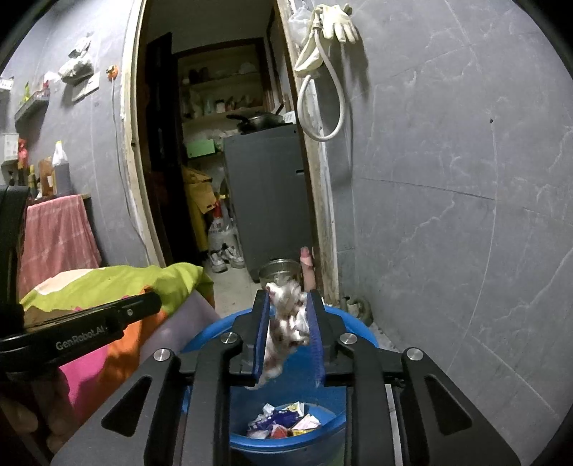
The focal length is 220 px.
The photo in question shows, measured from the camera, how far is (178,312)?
273 mm

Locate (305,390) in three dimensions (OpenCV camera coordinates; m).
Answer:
(0.045, 0.324, 0.388)

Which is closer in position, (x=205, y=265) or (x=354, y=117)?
(x=354, y=117)

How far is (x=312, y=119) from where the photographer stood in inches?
28.66

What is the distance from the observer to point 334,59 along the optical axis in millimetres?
615

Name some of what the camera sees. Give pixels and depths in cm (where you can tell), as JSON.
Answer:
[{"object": "blue bin", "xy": [362, 331]}, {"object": "blurred white ribbon wad", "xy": [286, 324], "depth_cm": 12.7}]

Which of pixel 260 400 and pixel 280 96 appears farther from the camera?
pixel 280 96

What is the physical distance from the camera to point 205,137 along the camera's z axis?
176.8 centimetres

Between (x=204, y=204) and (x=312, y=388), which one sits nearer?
(x=312, y=388)

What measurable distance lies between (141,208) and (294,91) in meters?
0.76

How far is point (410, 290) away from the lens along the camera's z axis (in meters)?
0.56

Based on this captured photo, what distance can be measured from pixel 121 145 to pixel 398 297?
3.704 feet

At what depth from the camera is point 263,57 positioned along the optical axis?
5.126ft

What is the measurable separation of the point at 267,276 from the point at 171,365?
42.77 inches

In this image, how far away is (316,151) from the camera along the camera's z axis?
778 mm

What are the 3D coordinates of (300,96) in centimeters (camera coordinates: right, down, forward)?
(5.1, -44.0, 58.1)

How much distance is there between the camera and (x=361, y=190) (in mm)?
748

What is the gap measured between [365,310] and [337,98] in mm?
843
